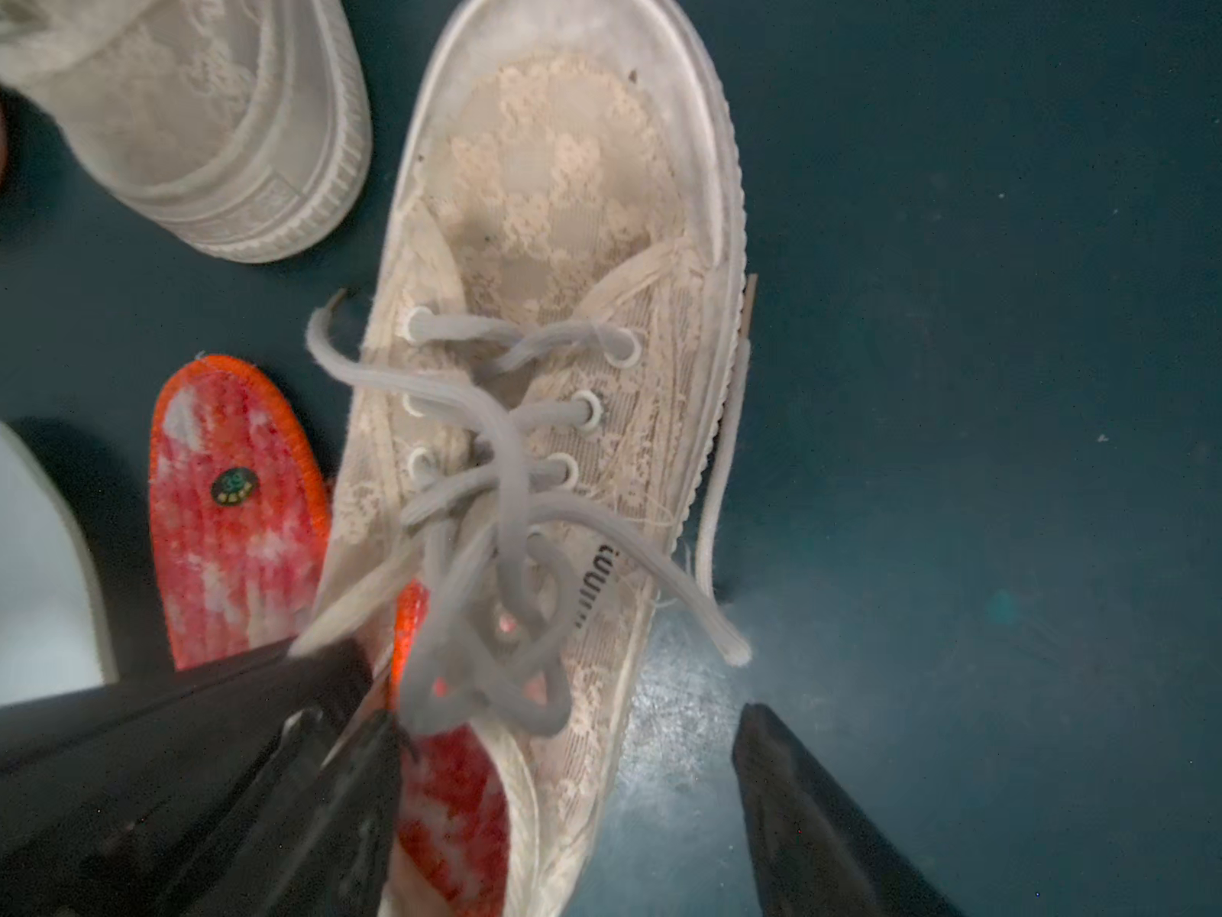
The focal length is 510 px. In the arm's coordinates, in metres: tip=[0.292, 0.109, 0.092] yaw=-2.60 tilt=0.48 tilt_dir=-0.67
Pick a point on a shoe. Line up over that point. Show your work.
Shoe: at (206, 100)
Spot straight below the gripper: (567, 705)
Error right in the picture ≈ -0.096 m
Error up in the picture ≈ 0.133 m
Picture right, in the arm's axes = (cos(yaw), sin(yaw)) = (cos(-2.60), sin(-2.60)) = (-0.857, -0.516)
Picture up, in the arm's axes = (-sin(yaw), cos(yaw)) = (0.516, -0.857)
Move = error right × picture right + error up × picture up = -0.096 × (-0.857, -0.516) + 0.133 × (0.516, -0.857) = (0.151, -0.064) m
Target = tip + move = (0.292, 0.109) + (0.151, -0.064) = (0.443, 0.045) m
Length of the move = √(0.151² + (-0.064)²) = 0.164 m
Already lined up (within 0.02 m)? 0.164 ≥ 0.02, so no
